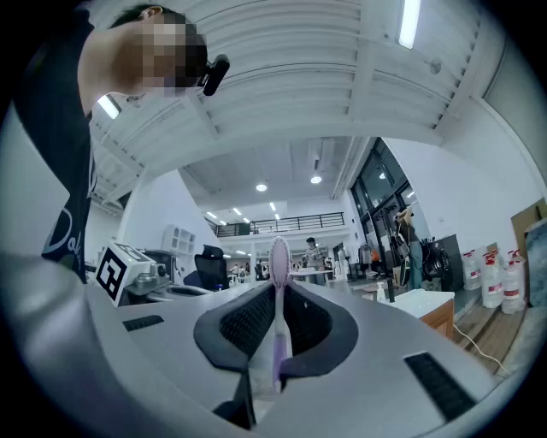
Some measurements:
- far object the surface at (189, 243) vs the surface at (246, 220): the surface at (246, 220)
- measured depth of the surface at (320, 233): 22.0 feet
- depth to the surface at (382, 196): 12.6 feet
- est. distance the surface at (189, 243) to the surface at (246, 220): 14.4 feet
- the surface at (374, 185) distance from lens: 14.0 feet
